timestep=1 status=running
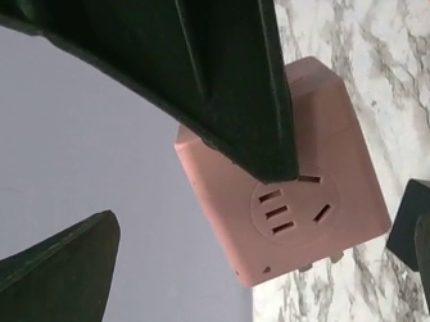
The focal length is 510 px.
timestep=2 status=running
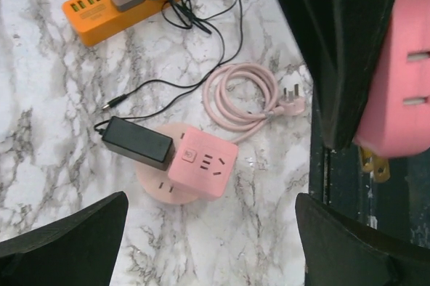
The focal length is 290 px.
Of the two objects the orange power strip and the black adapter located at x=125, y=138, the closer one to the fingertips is the black adapter.
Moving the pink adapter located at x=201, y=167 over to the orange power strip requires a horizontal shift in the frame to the left.
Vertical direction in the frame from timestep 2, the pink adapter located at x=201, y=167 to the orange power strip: up.
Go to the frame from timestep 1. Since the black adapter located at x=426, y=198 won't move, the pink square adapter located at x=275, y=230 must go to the right in the image to meet it.
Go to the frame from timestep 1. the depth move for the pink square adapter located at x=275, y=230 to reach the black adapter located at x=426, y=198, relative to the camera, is farther
